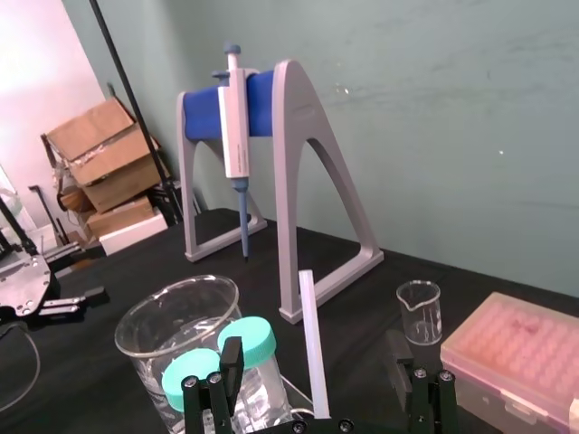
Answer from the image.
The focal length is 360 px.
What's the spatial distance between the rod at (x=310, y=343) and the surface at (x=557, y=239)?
about 23.4 inches
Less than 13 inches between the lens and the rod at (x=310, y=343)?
yes
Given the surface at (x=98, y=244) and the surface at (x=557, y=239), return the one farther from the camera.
the surface at (x=557, y=239)
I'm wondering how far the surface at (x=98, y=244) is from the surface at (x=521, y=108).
about 24.8 inches
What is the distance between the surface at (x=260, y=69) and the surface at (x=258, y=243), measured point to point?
about 22.9 inches
